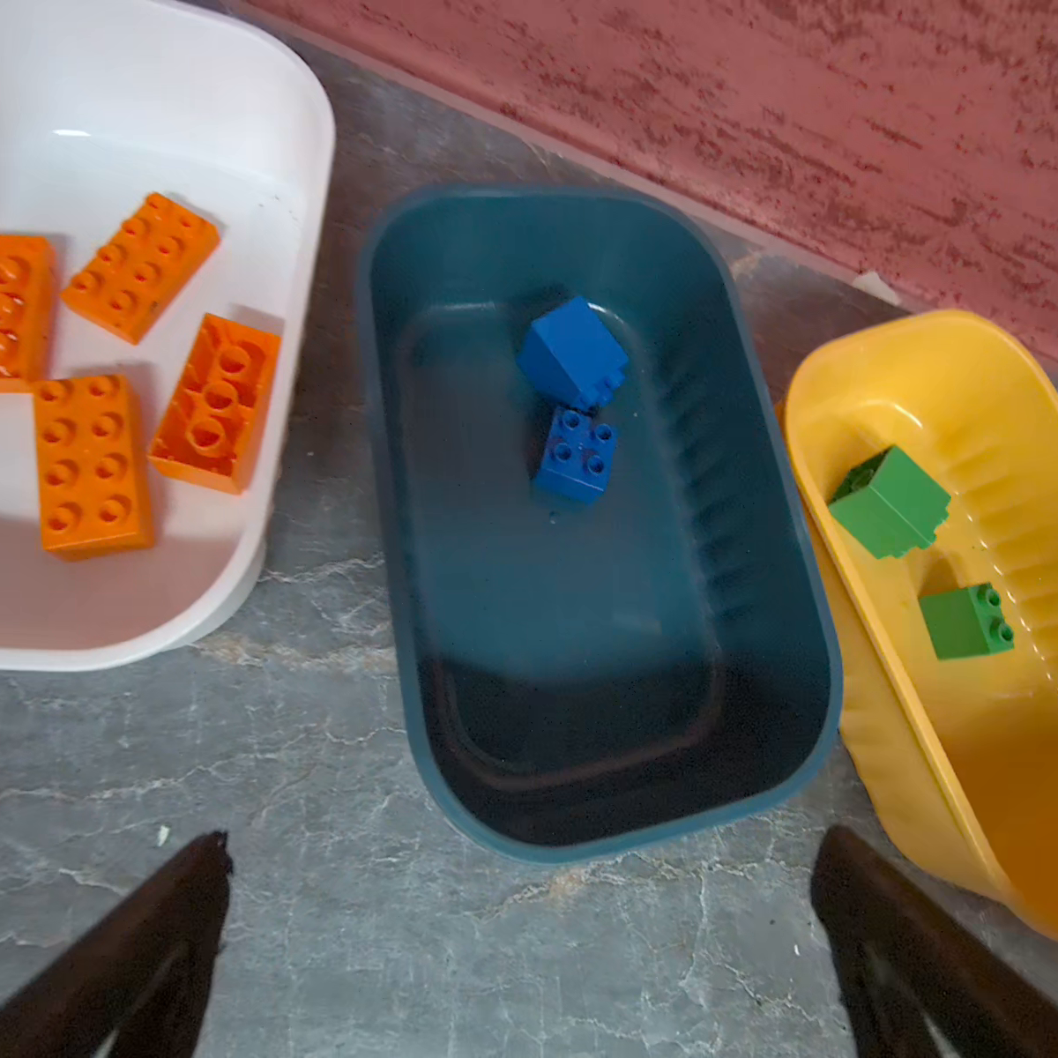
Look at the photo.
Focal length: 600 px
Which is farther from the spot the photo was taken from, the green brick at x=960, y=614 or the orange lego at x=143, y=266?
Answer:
The green brick, I'd say.
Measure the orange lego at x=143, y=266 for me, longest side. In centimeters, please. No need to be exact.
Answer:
I'd guess 6 centimeters.
